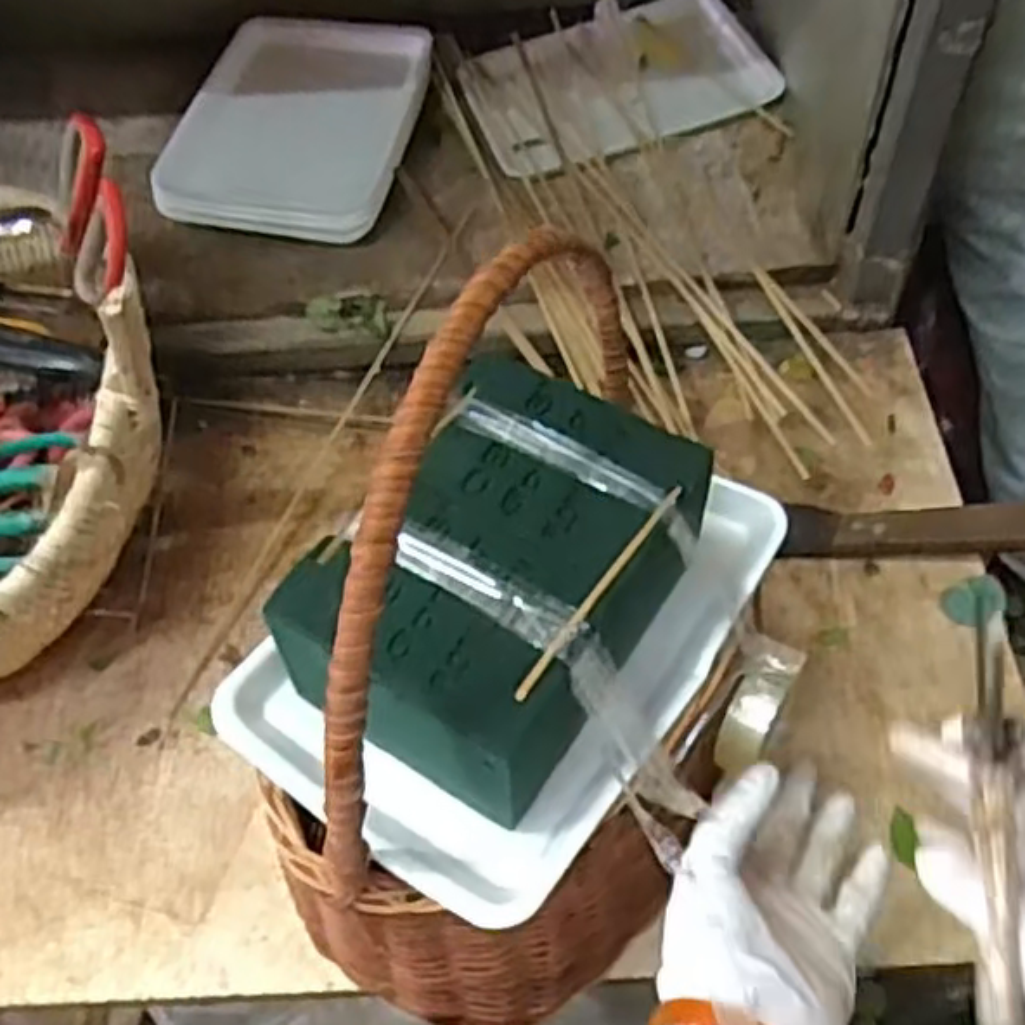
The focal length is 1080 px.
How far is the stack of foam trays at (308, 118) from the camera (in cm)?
83.2
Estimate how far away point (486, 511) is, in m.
0.395
